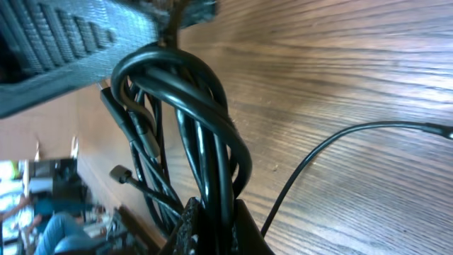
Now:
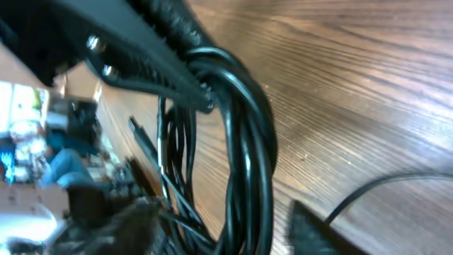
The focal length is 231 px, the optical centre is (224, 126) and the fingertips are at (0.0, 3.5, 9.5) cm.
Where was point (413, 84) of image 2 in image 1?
[345, 79]
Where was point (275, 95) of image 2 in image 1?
[236, 115]
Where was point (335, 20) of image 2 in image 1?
[268, 37]
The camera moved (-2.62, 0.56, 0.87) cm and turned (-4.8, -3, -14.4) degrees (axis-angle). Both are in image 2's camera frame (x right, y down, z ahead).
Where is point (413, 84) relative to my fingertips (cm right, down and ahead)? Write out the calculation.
Same point in image 1: (345, 79)
Lens distortion: small
With the camera's turn undone = (345, 79) rotated by (4.8, 3, 14.4) degrees = (374, 92)
Parallax in x = 374 - 413 = -39 px
Pixels from centre = 374 - 224 = 150 px
Depth = (focal length * move right - pixels from centre * move ahead) / parallax = (231 * (-2.62) - 150 * 0.87) / (-39) = (-605.22 - 130.5) / (-39) = -735.72 / (-39) = 18.9 cm
Right of the camera ≈ 15.7 cm
Down from the camera ≈ -3.4 cm
Offset = (right, down, depth) - fingertips = (15.7, -3.4, 18.9) - (0.0, 3.5, 9.5) = (15.7, -6.9, 9.4) cm
Would closing now pinch that exact spot? no
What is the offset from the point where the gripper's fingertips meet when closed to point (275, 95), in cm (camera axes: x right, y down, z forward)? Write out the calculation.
Same point in image 1: (236, 115)
Lens distortion: small
With the camera's turn undone = (236, 115) rotated by (4.8, 3, 14.4) degrees = (253, 100)
Parallax in x = 253 - 275 = -22 px
Pixels from centre = 253 - 224 = 29 px
Depth = (focal length * move right - pixels from centre * move ahead) / parallax = (231 * (-2.62) - 29 * 0.87) / (-22) = (-605.22 - 25.23) / (-22) = -630.45 / (-22) = 28.7 cm
Right of the camera = (x - centre x) * depth / focal length = (275 - 224) * 28.7 / 231 = 6.3 cm
Down from the camera = (y - centre y) * depth / focal length = (95 - 126) * 28.7 / 231 = -3.9 cm
Offset = (right, down, depth) - fingertips = (6.3, -3.9, 28.7) - (0.0, 3.5, 9.5) = (6.3, -7.4, 19.2) cm
Would closing now pinch that exact spot? no
